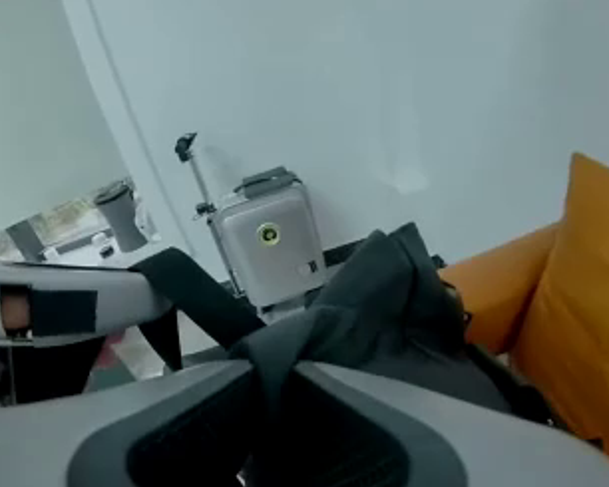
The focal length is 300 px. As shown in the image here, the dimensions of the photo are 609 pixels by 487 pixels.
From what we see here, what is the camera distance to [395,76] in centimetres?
104.8

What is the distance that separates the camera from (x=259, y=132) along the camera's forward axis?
1179 millimetres

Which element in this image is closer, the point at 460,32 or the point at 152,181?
the point at 460,32

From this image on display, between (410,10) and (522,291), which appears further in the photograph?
(410,10)

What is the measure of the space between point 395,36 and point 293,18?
15.33 inches

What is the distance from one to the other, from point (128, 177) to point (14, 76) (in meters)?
0.811

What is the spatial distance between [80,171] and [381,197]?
59.86 inches

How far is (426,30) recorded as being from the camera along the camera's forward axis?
33.01 inches

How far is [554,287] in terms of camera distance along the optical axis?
405 mm

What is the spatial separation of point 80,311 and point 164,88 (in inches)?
47.46

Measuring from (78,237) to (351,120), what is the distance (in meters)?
1.693

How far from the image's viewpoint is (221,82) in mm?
1055

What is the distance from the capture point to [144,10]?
0.861 metres

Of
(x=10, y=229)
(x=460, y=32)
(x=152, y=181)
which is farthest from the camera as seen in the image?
(x=10, y=229)

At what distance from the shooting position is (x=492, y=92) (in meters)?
0.797

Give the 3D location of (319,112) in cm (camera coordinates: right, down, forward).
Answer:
(6.7, -54.1, 117.5)

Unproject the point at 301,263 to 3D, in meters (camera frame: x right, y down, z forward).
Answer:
(-0.011, 0.077, 1.154)

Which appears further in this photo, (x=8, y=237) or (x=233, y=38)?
(x=8, y=237)

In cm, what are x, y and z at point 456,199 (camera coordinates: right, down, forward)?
(57.6, -16.0, 107.4)

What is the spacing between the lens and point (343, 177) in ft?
4.383

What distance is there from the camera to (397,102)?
1098 millimetres

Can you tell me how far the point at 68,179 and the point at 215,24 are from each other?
108.8 centimetres

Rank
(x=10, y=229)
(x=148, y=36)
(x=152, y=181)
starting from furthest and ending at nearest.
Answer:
1. (x=10, y=229)
2. (x=152, y=181)
3. (x=148, y=36)
